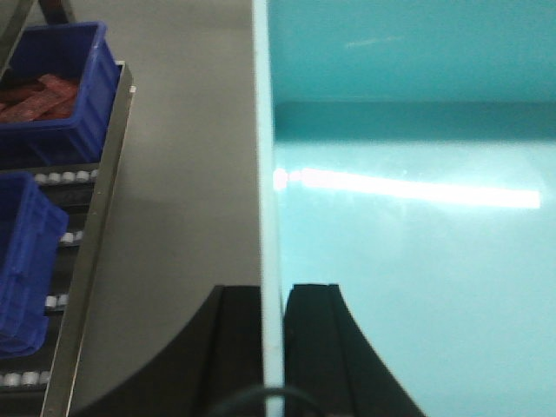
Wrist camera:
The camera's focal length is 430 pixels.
> Tell me the distance from the camera to pixel (468, 81). [cm]
Around 22.9 centimetres
> pixel (148, 389) or the bin at (418, 260) nearer to camera
Pixel (148, 389)
